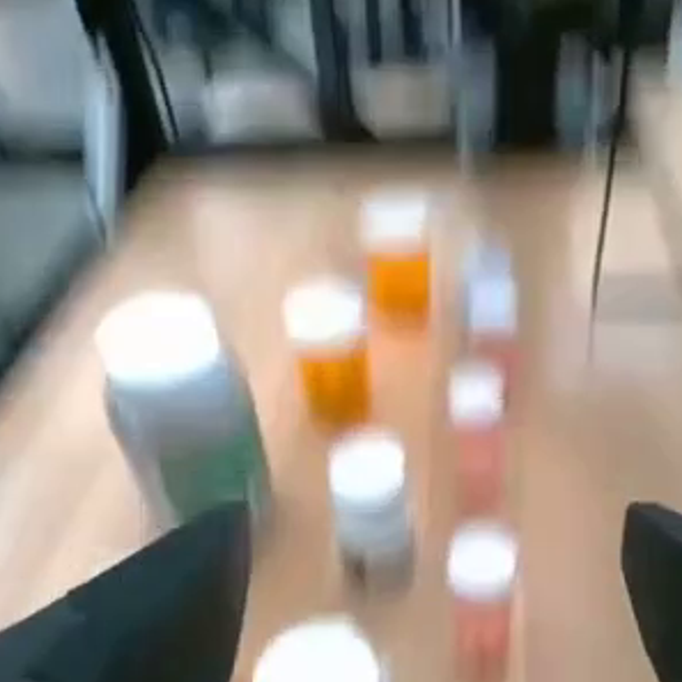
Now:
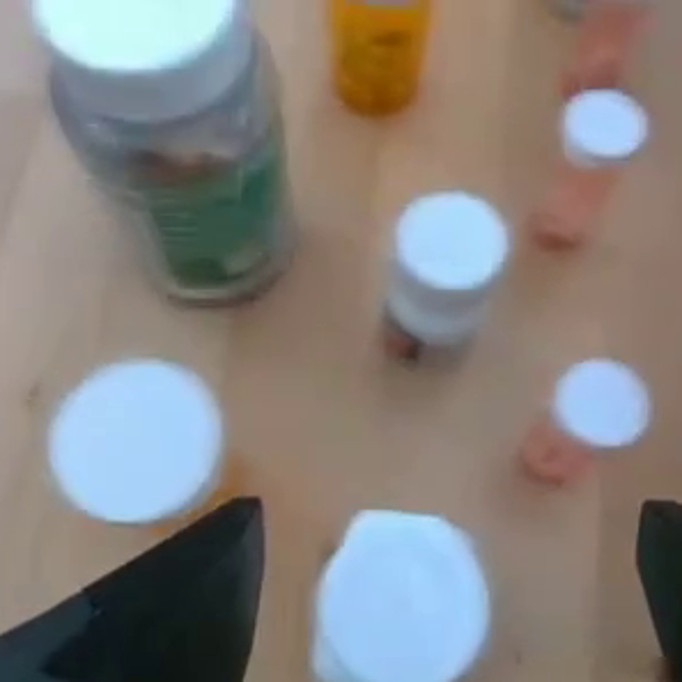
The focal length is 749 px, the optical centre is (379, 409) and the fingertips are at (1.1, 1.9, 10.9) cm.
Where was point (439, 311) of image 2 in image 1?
[364, 521]
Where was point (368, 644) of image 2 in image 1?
out of view
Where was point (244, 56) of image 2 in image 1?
[228, 373]
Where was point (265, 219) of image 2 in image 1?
[247, 479]
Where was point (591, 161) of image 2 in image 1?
[470, 426]
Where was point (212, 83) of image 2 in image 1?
[211, 389]
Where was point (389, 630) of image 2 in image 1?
out of view
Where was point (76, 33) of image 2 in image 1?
[122, 360]
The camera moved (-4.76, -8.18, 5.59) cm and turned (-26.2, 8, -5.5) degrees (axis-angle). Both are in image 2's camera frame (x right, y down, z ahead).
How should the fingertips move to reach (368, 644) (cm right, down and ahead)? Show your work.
Same point in image 1: out of view, so can't triangulate
Estimated depth ~ 16.1 cm
Right of the camera = (x - centre x) * depth / focal length = (368 - 379) * 16.1 / 749 = -0.2 cm
Down from the camera = (y - centre y) * depth / focal length = (644 - 409) * 16.1 / 749 = 5.1 cm
Offset = (right, down, depth) - fingertips = (-0.2, 5.1, 16.1) - (1.1, 1.9, 10.9) = (-1.3, 3.2, 5.2) cm
Would closing now pinch that exact spot? no
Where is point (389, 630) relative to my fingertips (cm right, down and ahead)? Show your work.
Same point in image 1: out of view, so can't triangulate
Estimated depth ~ 16.2 cm
Right of the camera = (x - centre x) * depth / focal length = (389 - 379) * 16.2 / 749 = 0.2 cm
Down from the camera = (y - centre y) * depth / focal length = (630 - 409) * 16.2 / 749 = 4.8 cm
Offset = (right, down, depth) - fingertips = (0.2, 4.8, 16.2) - (1.1, 1.9, 10.9) = (-0.9, 2.9, 5.3) cm
Would closing now pinch that exact spot? no
